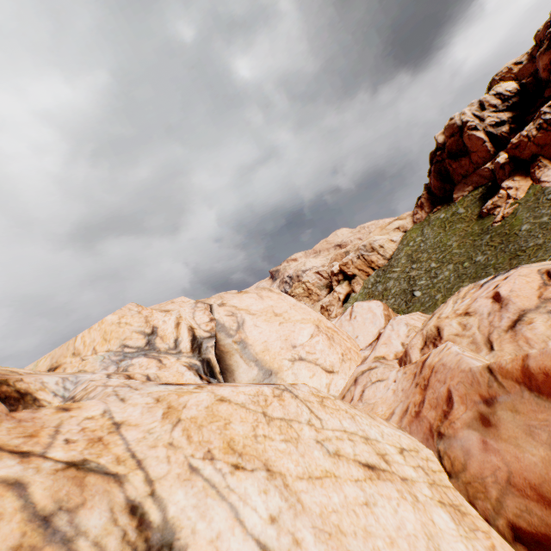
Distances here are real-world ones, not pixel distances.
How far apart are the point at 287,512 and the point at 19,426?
12.7 feet

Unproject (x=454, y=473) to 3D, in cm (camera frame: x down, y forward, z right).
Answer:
(440, 611, 396)

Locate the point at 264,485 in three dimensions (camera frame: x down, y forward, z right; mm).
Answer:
(3307, 4328, -169)

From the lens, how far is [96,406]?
4.83m

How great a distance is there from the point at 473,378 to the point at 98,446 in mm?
7714

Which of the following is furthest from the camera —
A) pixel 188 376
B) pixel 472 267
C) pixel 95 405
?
pixel 472 267

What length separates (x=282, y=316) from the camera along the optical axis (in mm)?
16281

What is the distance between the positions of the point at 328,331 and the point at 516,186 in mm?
34078

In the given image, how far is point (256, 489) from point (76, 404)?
10.9ft

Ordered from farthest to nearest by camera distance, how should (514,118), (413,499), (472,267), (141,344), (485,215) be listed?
(514,118) → (485,215) → (472,267) → (141,344) → (413,499)

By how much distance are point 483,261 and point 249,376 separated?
102 feet

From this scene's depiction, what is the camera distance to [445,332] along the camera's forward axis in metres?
9.95

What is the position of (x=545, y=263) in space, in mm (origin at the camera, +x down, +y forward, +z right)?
(-419, 9258, 9070)

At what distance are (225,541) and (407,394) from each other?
7709 mm

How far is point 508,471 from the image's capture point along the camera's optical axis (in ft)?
17.0

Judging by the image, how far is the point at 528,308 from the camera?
323 inches

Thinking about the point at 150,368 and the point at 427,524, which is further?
the point at 150,368

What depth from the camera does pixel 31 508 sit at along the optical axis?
2.59 m

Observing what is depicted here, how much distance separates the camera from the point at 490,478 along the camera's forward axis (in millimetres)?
5410

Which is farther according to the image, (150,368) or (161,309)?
(161,309)

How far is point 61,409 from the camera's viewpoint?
4.41m

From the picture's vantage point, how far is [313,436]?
602 cm

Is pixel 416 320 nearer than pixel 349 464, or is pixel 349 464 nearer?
pixel 349 464
